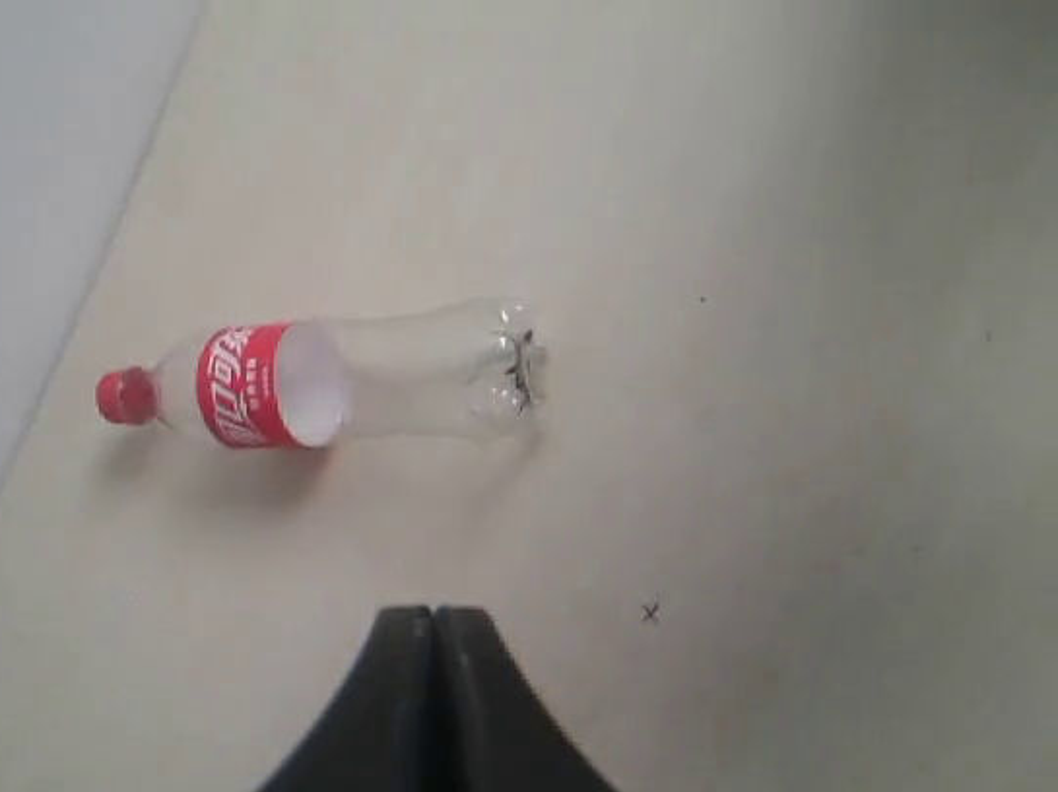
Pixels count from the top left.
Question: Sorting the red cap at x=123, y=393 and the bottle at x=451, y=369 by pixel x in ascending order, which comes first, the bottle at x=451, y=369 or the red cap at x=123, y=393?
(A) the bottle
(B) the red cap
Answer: (B)

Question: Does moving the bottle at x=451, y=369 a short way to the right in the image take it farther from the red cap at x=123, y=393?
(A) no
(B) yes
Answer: (B)

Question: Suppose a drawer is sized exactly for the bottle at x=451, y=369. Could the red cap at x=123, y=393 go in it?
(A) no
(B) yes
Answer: (B)

